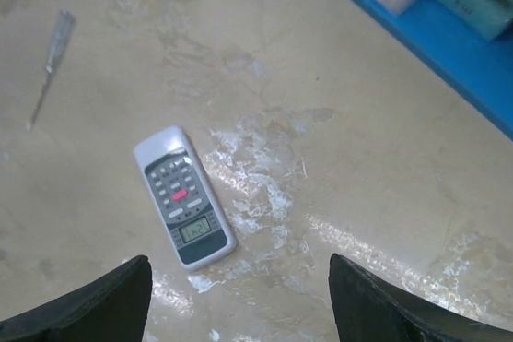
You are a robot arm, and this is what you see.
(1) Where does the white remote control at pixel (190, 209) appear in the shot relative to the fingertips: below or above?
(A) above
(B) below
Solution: (A) above
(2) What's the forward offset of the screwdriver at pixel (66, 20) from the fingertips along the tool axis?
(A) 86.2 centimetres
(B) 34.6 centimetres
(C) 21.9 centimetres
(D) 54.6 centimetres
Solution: (B) 34.6 centimetres
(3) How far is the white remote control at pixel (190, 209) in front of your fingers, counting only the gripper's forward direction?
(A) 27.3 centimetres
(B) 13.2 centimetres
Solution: (B) 13.2 centimetres
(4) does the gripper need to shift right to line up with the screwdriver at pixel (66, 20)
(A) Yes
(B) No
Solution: (B) No
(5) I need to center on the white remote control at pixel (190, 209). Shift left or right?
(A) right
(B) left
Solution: (B) left
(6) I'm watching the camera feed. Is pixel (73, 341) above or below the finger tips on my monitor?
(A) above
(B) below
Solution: (B) below
